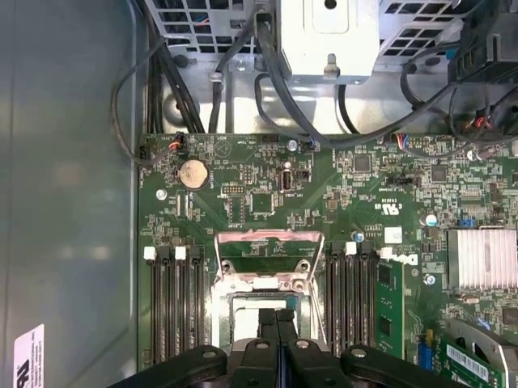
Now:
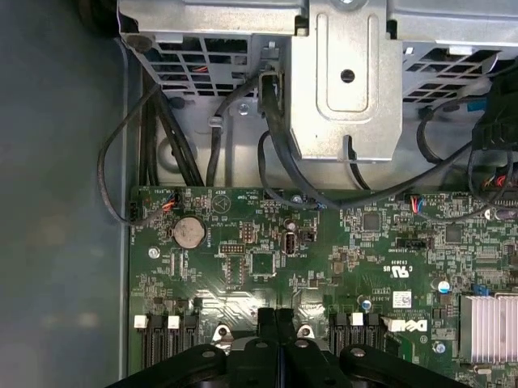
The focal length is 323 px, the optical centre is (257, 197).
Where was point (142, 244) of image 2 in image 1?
[150, 187]
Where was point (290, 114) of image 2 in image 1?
[281, 36]
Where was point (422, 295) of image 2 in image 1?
[411, 231]
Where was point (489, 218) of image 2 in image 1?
[471, 159]
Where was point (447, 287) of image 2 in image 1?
[434, 220]
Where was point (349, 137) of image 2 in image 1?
[333, 55]
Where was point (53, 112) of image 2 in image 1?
[75, 36]
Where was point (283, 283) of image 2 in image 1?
[282, 221]
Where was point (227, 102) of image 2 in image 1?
[226, 57]
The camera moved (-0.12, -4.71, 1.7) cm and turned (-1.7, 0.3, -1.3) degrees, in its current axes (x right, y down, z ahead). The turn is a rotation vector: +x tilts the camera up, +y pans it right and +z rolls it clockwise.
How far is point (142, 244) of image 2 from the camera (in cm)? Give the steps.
In image 1: (150, 187)
Lens distortion: small
Corrected for the turn = (150, 187) rotated by (1.7, -0.3, 1.3) degrees = (148, 175)
Disparity in y = 175 - 244 = -69 px
Pixels from centre = 175 - 197 = -22 px
Depth = (focal length × move down - pixels from centre × move ahead) / disparity = (323 × (-4.71) - (-22) × 1.7) / (-69) = (-1521.33 - (-37.4)) / (-69) = -1483.93 / (-69) = 21.5 cm
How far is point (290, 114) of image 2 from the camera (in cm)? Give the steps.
In image 1: (281, 36)
Lens distortion: small
Corrected for the turn = (281, 36) rotated by (1.7, -0.3, 1.3) degrees = (283, 25)
Disparity in y = 25 - 114 = -89 px
Pixels from centre = 25 - 197 = -172 px
Depth = (focal length × move down - pixels from centre × move ahead) / disparity = (323 × (-4.71) - (-172) × 1.7) / (-89) = (-1521.33 - (-292.4)) / (-89) = -1228.93 / (-89) = 13.8 cm
